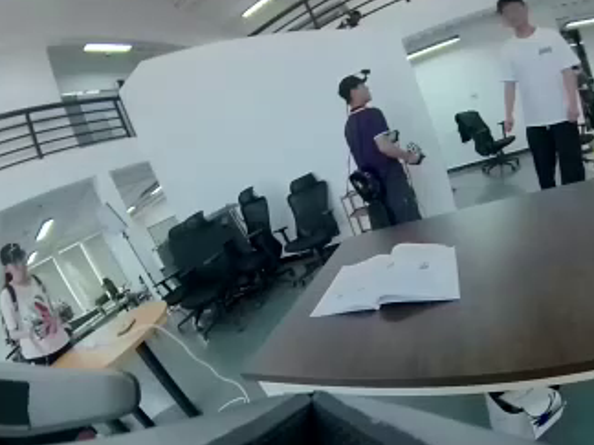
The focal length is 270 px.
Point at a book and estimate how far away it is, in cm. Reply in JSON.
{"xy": [393, 279], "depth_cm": 64.4}
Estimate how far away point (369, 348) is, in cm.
50.9
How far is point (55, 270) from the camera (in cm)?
347.5
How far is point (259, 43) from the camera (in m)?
2.769
